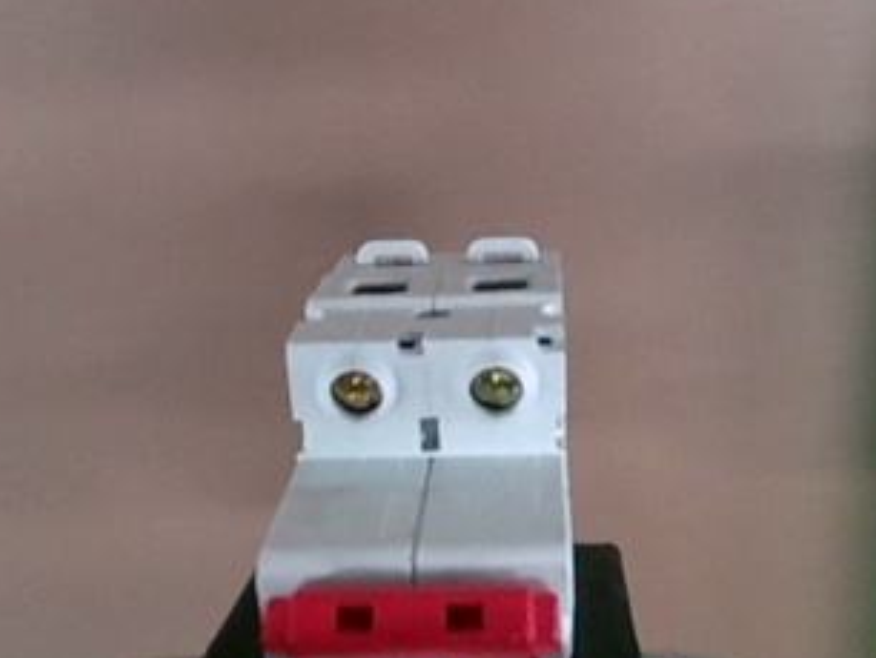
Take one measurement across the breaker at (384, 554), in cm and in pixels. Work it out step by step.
Actual size ≈ 3.6 cm
Endpoints: (258, 556), (570, 552)
Size in the image = √((570 − 258)² + (556 − 552)²) = 312 px
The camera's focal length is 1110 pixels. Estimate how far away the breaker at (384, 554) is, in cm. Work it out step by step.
Depth = focal length × actual size / size in the image = 1110 × 3.6 / 312 = 12.8 cm
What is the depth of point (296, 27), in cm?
25.4
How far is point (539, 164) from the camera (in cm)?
25.8
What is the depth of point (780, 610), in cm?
28.4
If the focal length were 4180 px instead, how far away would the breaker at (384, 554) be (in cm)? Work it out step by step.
Depth = focal length × actual size / size in the image = 4180 × 3.6 / 312 = 48.2 cm
